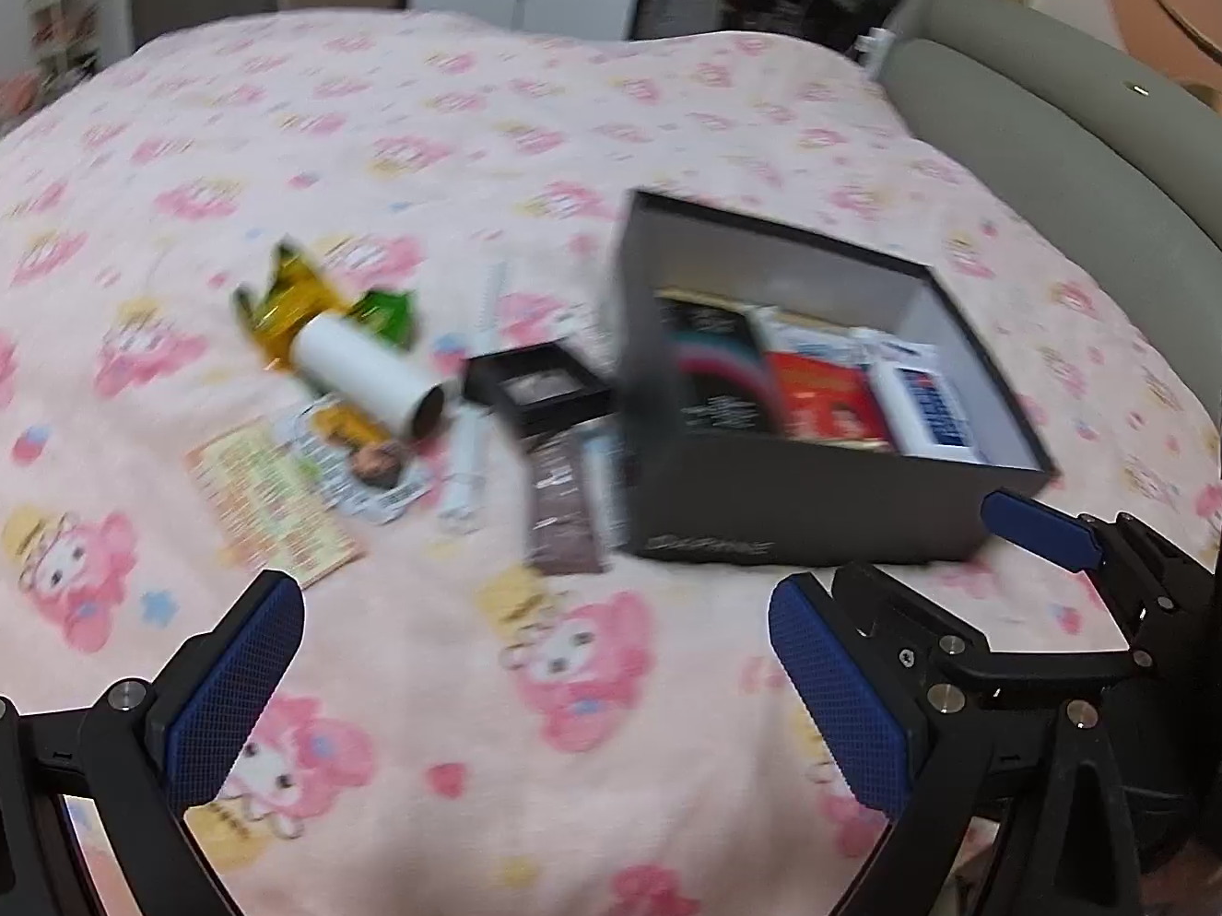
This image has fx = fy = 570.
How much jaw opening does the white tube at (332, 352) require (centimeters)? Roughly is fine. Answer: Around 4 centimeters, I'd say.
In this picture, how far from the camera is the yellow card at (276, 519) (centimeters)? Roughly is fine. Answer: Maybe 28 centimeters.
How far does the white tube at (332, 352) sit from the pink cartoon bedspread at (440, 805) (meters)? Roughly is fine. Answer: roughly 0.26 meters
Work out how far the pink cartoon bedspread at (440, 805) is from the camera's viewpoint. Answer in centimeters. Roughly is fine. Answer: I'd say 20 centimeters.
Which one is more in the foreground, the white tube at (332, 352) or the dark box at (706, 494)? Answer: The dark box, by the look of it.
